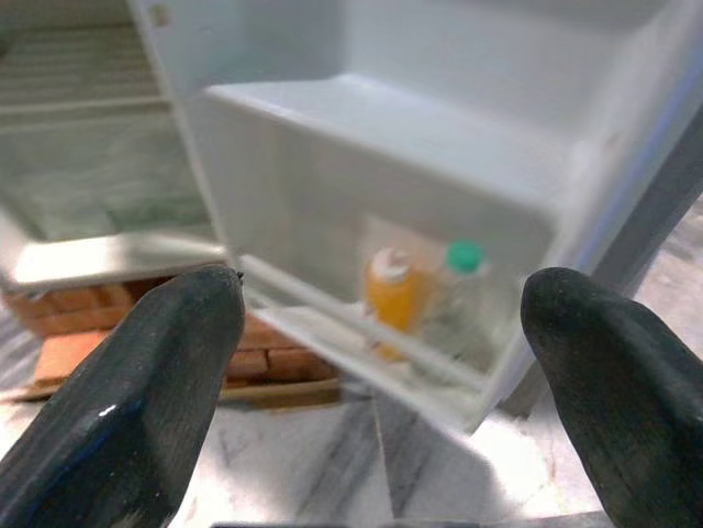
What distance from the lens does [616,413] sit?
7.0 centimetres

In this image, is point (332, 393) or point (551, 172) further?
point (332, 393)

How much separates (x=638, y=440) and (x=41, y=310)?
38.16 inches

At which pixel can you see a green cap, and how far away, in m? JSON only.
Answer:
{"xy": [465, 256], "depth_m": 0.425}

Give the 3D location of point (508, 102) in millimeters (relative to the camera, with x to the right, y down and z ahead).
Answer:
(114, -117, 329)

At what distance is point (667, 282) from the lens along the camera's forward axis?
106.3cm

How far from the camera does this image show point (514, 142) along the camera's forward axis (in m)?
0.33

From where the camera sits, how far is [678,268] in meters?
1.09

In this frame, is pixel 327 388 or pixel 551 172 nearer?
pixel 551 172

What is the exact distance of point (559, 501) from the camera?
74.3 cm

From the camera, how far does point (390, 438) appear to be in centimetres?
81.4

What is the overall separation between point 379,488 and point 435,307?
432 millimetres

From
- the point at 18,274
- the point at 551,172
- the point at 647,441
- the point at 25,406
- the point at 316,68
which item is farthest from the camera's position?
the point at 25,406

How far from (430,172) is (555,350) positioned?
0.26 meters

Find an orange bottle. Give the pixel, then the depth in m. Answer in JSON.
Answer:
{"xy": [392, 289], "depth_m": 0.487}

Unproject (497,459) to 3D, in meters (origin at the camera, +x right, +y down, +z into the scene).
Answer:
(0.253, 0.347, 0.786)

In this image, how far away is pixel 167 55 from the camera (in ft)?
1.22

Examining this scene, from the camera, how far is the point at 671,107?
0.22 metres

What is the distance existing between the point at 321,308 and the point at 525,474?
50.2cm
